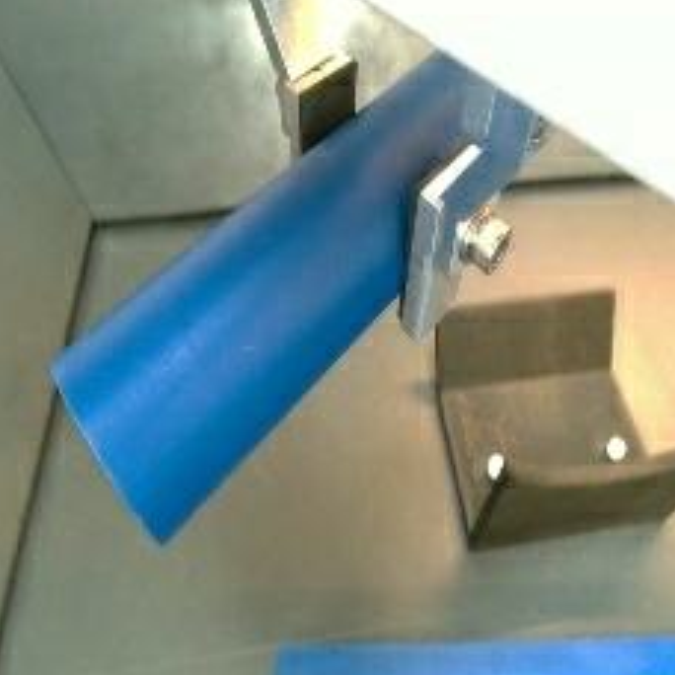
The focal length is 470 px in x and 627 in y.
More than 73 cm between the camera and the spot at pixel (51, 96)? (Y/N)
N.
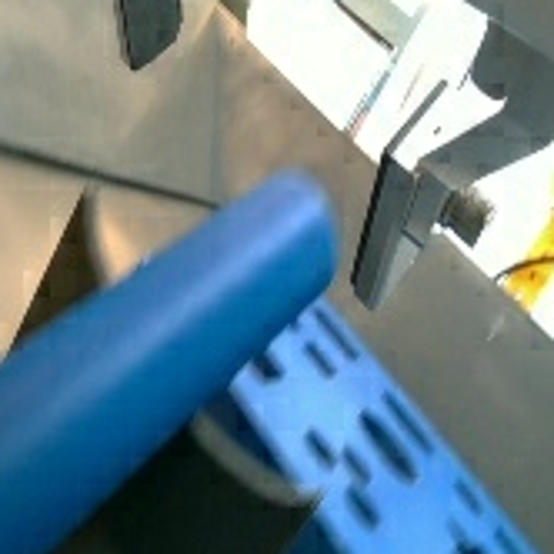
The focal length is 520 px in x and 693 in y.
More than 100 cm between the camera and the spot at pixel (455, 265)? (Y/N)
N.
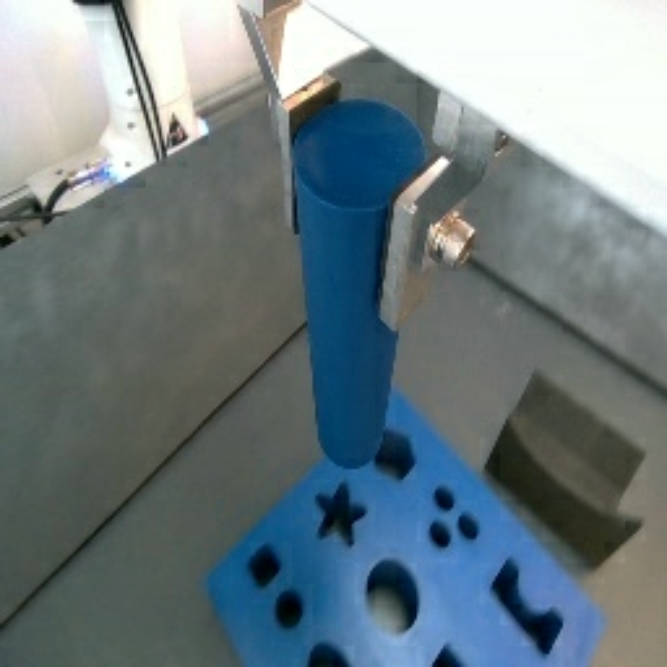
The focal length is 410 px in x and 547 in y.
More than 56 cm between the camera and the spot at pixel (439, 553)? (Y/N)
N.
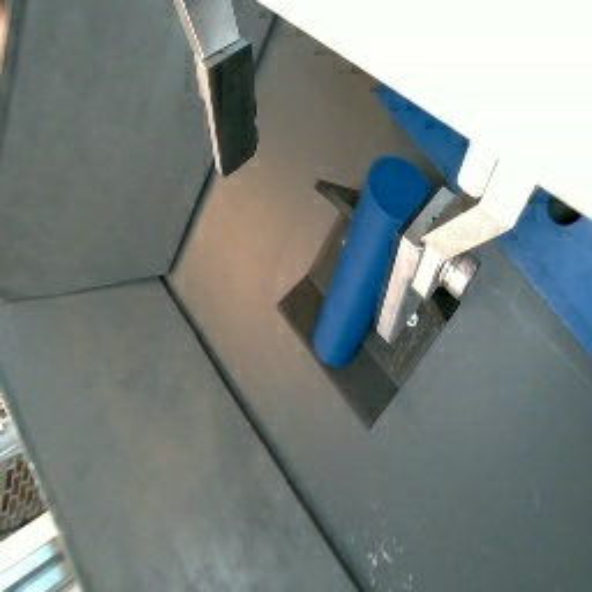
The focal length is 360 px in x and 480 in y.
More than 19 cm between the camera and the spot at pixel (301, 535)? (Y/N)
Y.
